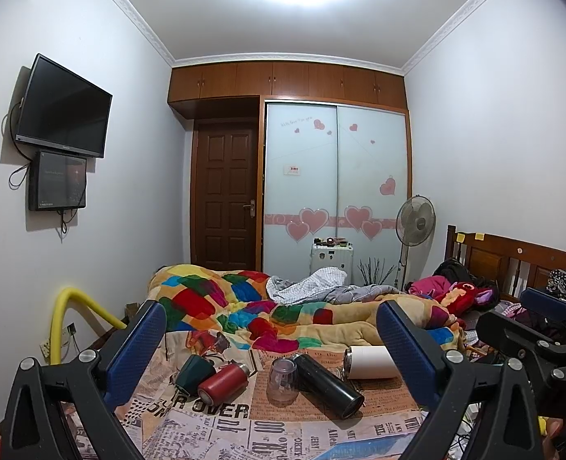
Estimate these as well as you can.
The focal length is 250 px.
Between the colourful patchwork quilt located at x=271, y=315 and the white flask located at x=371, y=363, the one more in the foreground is the white flask.
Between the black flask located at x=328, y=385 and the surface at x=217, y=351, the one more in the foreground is the black flask located at x=328, y=385.
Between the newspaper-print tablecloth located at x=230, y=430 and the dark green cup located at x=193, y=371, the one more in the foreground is the newspaper-print tablecloth.
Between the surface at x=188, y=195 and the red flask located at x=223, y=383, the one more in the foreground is the red flask located at x=223, y=383.
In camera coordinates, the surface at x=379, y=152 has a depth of 238 cm.
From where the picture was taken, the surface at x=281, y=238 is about 248 cm away.
